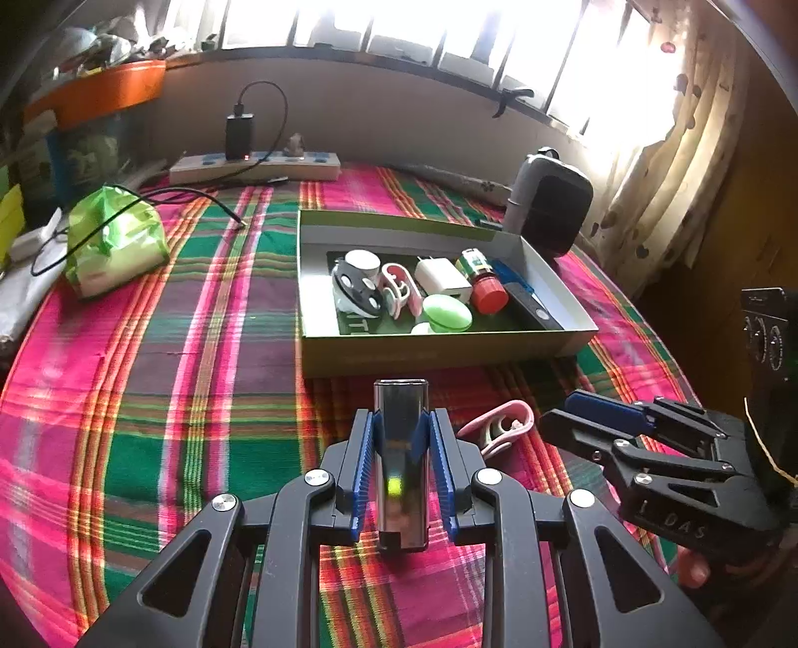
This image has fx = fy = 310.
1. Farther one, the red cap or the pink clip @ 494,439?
The red cap
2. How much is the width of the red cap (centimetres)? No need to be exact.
3 cm
